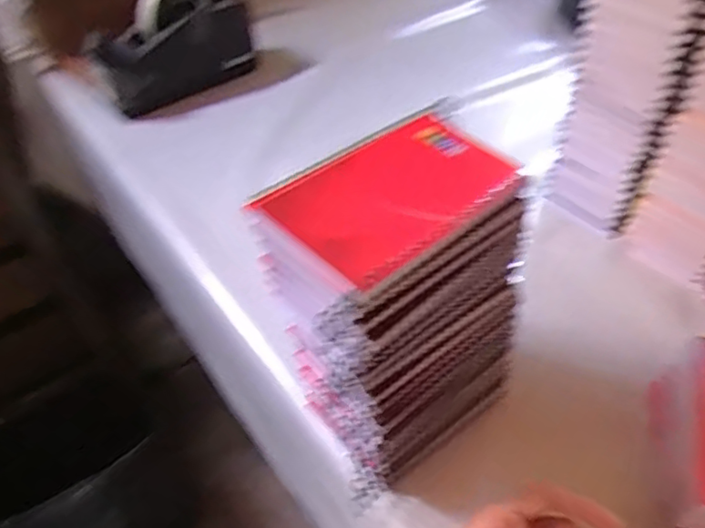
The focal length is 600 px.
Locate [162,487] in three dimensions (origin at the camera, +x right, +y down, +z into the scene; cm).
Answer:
(-35.3, 41.9, 113.1)

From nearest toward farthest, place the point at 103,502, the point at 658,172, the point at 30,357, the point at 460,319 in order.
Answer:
the point at 460,319, the point at 658,172, the point at 103,502, the point at 30,357

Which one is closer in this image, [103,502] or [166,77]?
[166,77]

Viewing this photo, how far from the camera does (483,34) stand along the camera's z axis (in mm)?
944

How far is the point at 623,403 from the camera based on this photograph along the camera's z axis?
0.467 m

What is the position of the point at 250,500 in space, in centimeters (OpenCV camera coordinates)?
(-20.2, 47.0, 118.7)

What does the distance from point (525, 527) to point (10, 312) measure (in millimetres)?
989

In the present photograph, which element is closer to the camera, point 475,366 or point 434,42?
point 475,366

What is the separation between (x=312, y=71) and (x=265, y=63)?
3.49 inches

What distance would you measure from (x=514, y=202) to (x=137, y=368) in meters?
1.036

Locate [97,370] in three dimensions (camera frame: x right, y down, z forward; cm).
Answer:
(-47.1, 20.0, 114.0)

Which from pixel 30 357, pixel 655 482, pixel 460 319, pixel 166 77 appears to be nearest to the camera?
pixel 460 319

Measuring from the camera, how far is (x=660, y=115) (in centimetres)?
48.1

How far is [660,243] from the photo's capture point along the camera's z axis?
53.7cm

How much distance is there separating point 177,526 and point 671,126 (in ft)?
3.441

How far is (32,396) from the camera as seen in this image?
1.086 metres

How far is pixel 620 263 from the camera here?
0.564 meters

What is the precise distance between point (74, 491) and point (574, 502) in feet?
2.531

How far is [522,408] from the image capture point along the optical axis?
445mm

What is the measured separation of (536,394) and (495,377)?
0.159 ft

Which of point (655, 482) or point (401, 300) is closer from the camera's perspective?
point (401, 300)

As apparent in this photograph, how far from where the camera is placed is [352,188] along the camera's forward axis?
302mm

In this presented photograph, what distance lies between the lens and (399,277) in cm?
28.1
